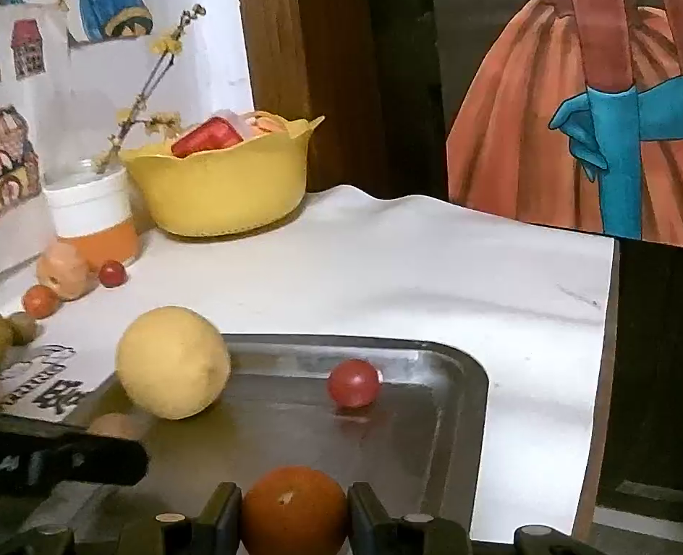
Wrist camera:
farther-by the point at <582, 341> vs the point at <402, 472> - 3 inches
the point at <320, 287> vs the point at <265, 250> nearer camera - The point at <320, 287>
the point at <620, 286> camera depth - 30 inches
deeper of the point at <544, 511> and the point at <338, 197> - The point at <338, 197>
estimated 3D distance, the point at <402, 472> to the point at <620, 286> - 27 inches
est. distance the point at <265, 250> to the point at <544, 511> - 14 inches
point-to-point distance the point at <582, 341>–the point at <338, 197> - 15 inches
